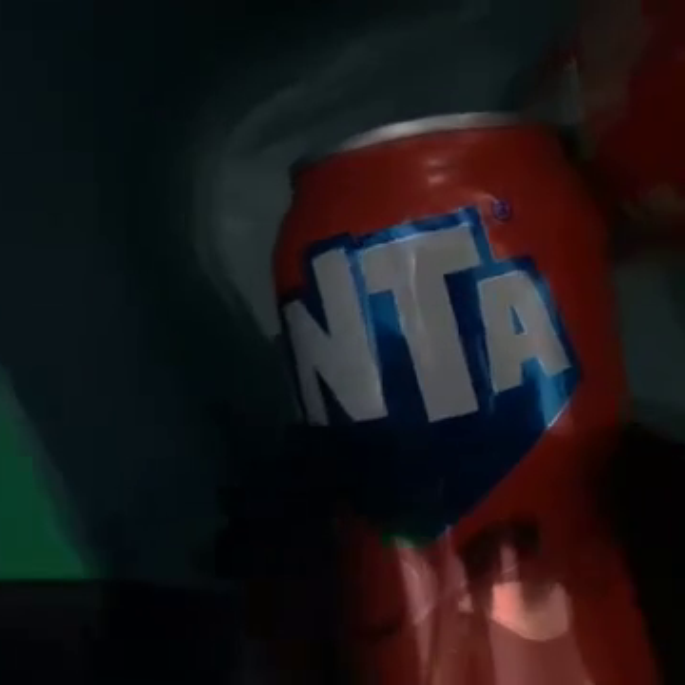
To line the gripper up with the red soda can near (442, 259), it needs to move 5 mm to the left.
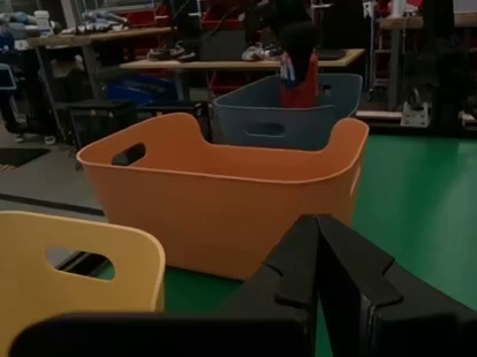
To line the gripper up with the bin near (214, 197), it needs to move 65 mm to the left.
